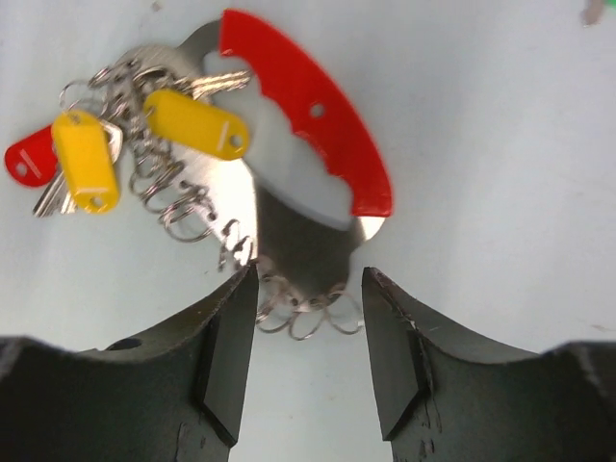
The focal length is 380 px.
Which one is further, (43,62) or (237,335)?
(43,62)

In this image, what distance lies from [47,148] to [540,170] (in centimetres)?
23.6

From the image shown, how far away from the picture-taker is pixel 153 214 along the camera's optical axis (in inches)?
7.33

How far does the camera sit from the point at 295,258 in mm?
189

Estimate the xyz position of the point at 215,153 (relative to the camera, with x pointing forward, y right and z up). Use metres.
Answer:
(0.175, -0.045, 0.037)

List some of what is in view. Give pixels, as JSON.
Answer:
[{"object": "keyring", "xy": [197, 123]}]

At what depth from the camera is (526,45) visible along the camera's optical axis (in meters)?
0.172

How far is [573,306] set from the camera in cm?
19.1

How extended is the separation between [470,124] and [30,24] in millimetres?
211

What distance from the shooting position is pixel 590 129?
0.582ft

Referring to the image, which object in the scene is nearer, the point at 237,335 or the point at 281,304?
the point at 237,335

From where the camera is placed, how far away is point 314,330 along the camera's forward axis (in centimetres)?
19.5

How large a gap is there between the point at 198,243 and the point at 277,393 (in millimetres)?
90

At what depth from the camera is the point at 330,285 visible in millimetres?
191

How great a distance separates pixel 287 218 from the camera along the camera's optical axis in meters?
0.186

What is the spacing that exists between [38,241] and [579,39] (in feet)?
0.916

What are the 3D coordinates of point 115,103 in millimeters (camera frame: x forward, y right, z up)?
(177, -93, 62)

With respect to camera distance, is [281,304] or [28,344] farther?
[281,304]
